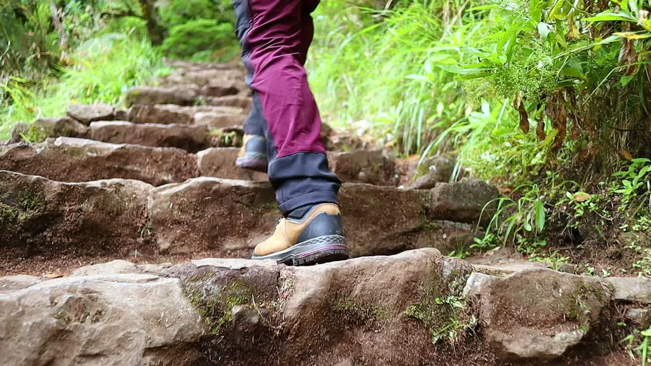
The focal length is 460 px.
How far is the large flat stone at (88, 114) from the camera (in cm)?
259.0
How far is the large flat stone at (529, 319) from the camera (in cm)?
108.8
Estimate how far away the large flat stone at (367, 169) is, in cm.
234.2
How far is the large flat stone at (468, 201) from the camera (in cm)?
184.5
